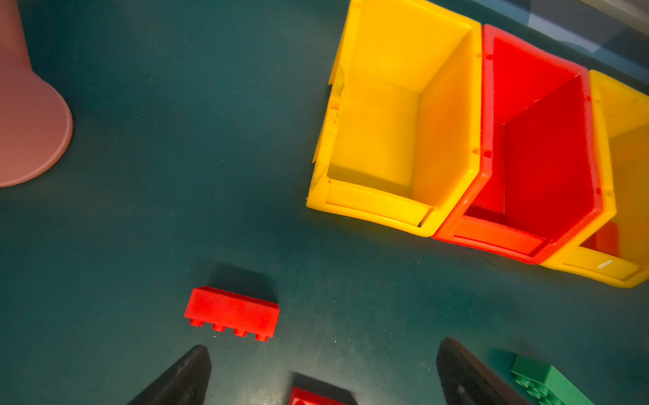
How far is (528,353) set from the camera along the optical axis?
23.9 centimetres

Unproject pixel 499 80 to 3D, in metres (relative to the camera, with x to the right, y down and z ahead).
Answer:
(0.191, -0.131, 0.244)

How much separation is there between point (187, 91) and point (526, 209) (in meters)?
0.36

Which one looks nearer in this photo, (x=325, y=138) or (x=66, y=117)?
(x=325, y=138)

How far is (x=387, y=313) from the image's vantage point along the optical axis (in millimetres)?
217

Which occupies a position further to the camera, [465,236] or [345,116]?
[345,116]

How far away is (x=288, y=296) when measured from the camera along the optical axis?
0.663 ft

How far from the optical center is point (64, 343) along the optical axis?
16.5 cm

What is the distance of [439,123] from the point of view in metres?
0.22

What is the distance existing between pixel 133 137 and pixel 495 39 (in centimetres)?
34.0

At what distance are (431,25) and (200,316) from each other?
30.3 centimetres

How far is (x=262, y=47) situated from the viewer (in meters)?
0.25

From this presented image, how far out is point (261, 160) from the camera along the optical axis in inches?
8.72

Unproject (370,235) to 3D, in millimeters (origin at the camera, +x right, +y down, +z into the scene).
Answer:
(49, 23, 228)

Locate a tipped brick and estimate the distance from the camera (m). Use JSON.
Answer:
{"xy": [231, 312], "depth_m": 0.167}

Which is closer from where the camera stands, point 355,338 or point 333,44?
point 355,338

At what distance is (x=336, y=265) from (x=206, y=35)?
261 millimetres

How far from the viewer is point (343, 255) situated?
0.717ft
